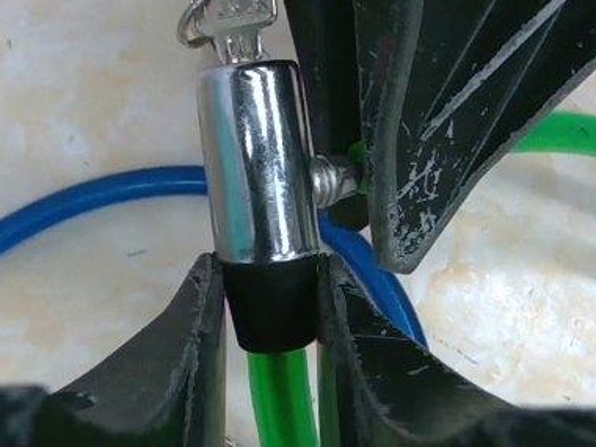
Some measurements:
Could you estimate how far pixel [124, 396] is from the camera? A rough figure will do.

0.08 m

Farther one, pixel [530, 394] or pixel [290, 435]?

pixel [530, 394]

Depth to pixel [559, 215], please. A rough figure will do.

0.27 m

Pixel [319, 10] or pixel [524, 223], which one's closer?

pixel [319, 10]

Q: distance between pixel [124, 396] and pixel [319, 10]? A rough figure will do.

0.09 m

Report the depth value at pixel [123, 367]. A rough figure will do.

0.09 m

